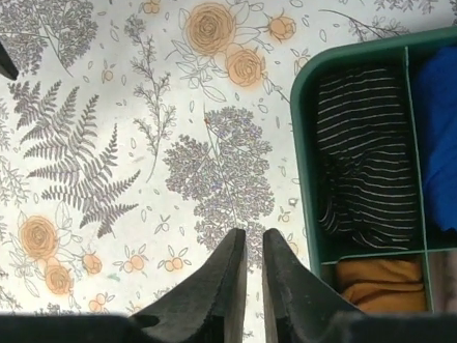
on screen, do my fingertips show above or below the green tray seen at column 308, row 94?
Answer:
The fingertips appear below the green tray seen at column 308, row 94 in the photo.
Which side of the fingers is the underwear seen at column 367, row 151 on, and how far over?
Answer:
The horizontal offset in the image from the tool tip to the underwear seen at column 367, row 151 is 6.3 cm to the right.
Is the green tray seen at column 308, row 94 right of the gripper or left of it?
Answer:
For alignment with the green tray seen at column 308, row 94, the direction of travel is right.
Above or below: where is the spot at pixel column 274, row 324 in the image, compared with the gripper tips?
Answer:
The spot at pixel column 274, row 324 appears below the gripper tips in the image.
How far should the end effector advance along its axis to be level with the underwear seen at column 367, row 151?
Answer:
Along the tool axis, the underwear seen at column 367, row 151 sits beyond the tool tip by 9.2 cm.
